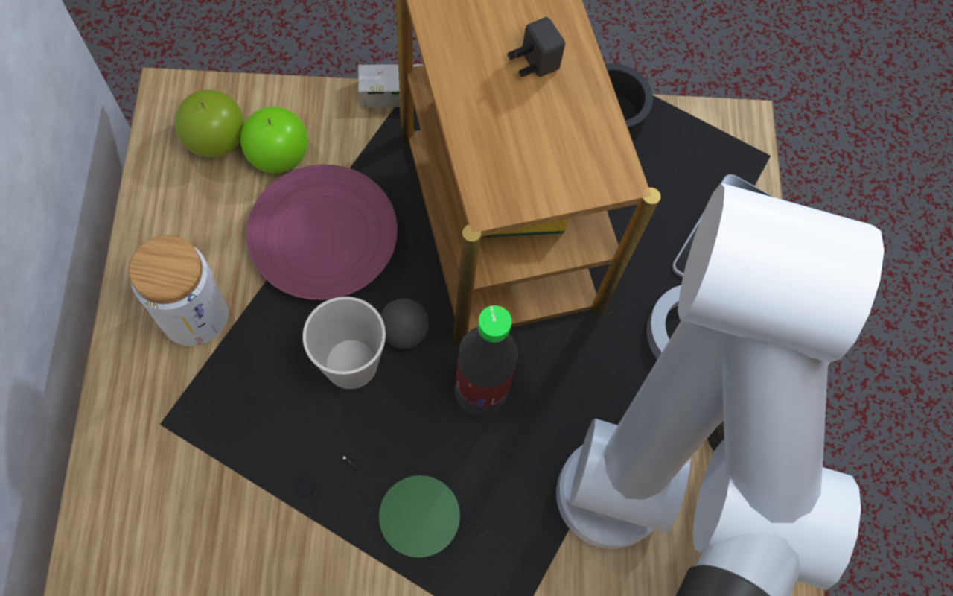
Out of the plug at x=540, y=48 and the cup at x=345, y=340, closest to the camera is the plug.
The plate at x=322, y=232 has a depth from the camera of 44.9 inches.
From the viewpoint of this photo, the ball at x=404, y=323 is 41.3 inches away.
The scene depth at pixel x=328, y=62 is 81.1 inches.
Pixel x=333, y=68 is at a depth of 80.8 inches.
The 3D distance between the cup at x=345, y=340 and pixel x=176, y=228 comes to 9.9 inches.
